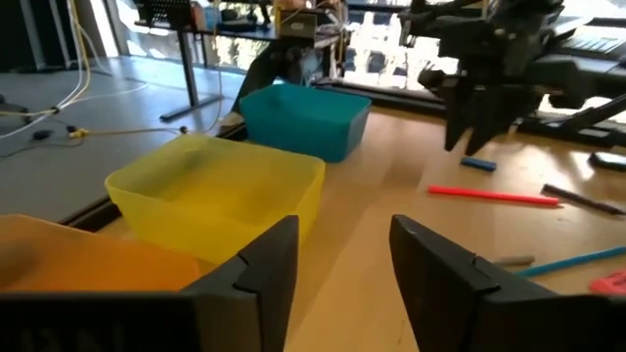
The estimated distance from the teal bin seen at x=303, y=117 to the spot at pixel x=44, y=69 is 517 centimeters.
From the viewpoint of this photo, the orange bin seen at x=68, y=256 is 25 centimeters away.
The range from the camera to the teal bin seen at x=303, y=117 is 47 centimeters.
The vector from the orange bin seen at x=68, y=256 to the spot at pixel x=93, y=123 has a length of 310 centimeters.
